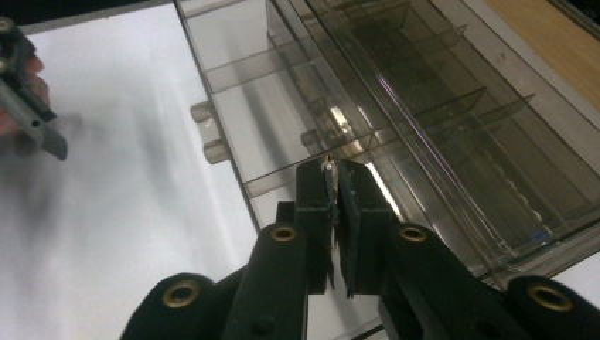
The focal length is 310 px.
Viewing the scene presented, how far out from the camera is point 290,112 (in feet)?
0.849

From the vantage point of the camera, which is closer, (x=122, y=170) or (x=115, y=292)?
(x=115, y=292)

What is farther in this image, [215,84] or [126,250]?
[126,250]

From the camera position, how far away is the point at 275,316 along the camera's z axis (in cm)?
5.1

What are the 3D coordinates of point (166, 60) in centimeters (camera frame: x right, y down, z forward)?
(-12.4, -10.2, 28.5)

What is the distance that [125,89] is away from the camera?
269 mm

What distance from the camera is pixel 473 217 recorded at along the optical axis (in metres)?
0.114

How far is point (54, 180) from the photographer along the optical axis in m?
0.230

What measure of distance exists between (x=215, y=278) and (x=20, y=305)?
122mm

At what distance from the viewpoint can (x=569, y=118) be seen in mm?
183

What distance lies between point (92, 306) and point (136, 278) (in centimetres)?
2.9

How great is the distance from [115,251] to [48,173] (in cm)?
8.8

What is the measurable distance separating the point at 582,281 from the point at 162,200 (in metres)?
0.290

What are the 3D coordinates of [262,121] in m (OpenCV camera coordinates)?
(-0.031, -0.040, 0.255)

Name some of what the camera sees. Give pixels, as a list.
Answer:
- clear compartment box (395, 112)

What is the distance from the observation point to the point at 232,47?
29.2cm

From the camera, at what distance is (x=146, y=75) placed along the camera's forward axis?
10.88 inches

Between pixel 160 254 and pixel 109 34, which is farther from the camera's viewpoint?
pixel 109 34
